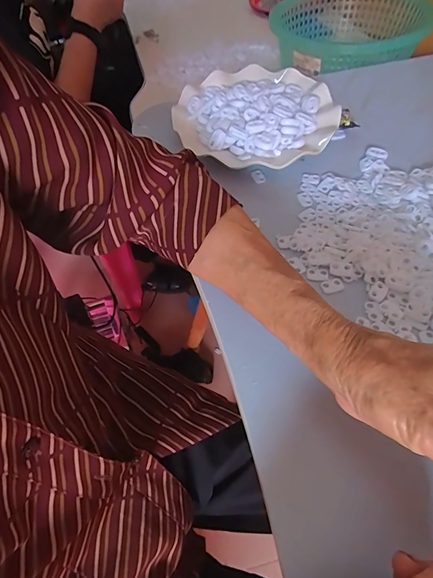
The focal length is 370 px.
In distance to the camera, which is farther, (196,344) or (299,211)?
(196,344)

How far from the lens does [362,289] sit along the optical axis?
1.030ft

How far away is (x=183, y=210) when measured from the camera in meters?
0.283

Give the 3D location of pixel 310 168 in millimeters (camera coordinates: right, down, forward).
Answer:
(101, -129, 405)

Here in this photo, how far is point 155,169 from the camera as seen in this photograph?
0.289 m

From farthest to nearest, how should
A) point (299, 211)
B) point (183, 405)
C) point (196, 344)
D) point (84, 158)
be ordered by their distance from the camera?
1. point (196, 344)
2. point (183, 405)
3. point (299, 211)
4. point (84, 158)

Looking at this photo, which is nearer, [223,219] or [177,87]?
[223,219]

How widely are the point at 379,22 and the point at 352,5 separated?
5.9 centimetres

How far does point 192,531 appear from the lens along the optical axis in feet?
1.352

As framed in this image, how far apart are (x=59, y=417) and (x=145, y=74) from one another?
68.1cm

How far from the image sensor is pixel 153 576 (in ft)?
1.069

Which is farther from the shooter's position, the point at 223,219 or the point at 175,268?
the point at 175,268

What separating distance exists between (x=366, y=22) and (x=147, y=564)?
88.4cm

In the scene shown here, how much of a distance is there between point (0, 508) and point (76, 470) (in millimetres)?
58

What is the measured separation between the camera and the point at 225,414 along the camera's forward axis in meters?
0.429

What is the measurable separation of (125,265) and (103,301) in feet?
0.393

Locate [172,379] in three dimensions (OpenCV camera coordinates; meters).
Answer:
(-0.052, 0.108, 0.428)

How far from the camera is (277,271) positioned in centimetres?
23.9

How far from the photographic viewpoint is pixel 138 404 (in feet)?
1.259

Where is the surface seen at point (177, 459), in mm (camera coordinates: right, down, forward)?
(-42, 186, 387)

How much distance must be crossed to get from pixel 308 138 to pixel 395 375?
1.020 feet

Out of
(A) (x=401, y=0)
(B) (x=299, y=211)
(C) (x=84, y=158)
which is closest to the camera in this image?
(C) (x=84, y=158)

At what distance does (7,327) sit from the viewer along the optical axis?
0.755ft
